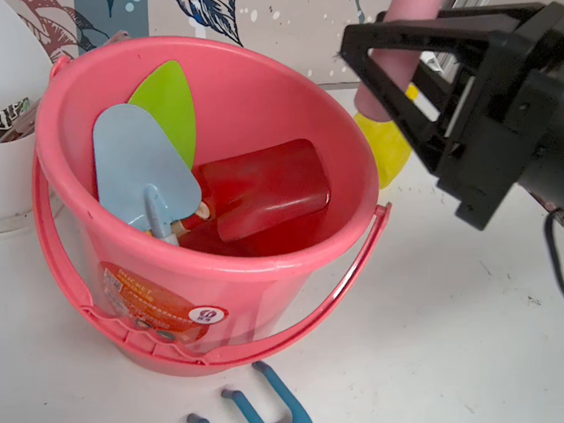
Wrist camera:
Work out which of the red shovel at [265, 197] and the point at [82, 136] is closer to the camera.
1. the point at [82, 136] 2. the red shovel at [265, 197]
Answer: 1
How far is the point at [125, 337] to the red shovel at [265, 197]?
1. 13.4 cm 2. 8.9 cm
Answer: 1
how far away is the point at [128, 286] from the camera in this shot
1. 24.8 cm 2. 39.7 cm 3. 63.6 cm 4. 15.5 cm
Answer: 1
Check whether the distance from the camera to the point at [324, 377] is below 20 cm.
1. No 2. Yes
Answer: 1
